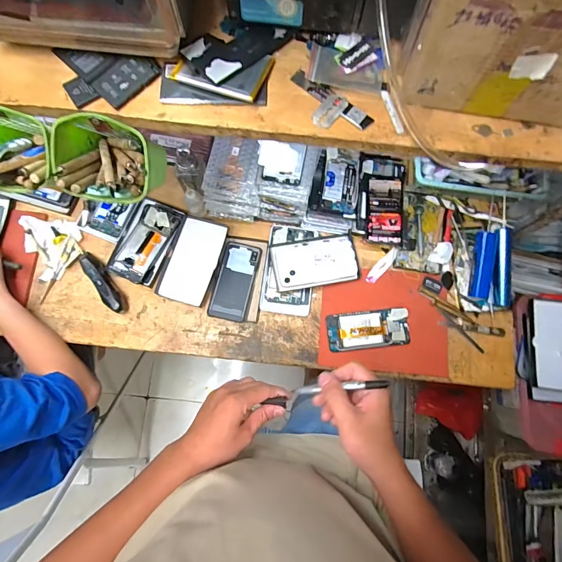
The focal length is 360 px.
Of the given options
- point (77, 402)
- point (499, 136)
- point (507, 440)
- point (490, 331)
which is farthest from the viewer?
point (507, 440)

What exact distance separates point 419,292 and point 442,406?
24.19 inches

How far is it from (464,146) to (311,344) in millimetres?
451

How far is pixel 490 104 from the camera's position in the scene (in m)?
0.35

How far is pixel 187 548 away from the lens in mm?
283

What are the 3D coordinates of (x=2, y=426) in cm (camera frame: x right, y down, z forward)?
(-41.3, 21.5, 52.9)

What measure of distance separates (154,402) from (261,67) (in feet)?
4.11

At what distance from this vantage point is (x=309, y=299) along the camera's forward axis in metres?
0.72

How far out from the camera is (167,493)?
1.292 ft

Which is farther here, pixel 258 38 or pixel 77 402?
pixel 77 402

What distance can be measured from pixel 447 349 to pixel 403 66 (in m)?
0.53

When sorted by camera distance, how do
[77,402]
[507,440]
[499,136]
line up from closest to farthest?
1. [499,136]
2. [77,402]
3. [507,440]

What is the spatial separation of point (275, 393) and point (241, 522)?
0.17m

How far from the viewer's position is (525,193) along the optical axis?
69.2 centimetres

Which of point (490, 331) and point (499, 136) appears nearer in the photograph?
point (499, 136)

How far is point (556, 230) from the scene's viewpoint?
851 mm

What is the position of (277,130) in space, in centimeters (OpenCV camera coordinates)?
(-0.4, -15.5, 36.8)

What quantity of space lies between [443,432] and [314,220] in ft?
2.92

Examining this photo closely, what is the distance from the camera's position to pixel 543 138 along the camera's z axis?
0.37 metres

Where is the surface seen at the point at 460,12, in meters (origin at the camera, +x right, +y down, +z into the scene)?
(0.137, -0.204, 0.272)

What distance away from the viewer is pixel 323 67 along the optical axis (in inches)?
14.78

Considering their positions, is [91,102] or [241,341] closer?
[91,102]

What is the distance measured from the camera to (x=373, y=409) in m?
0.40
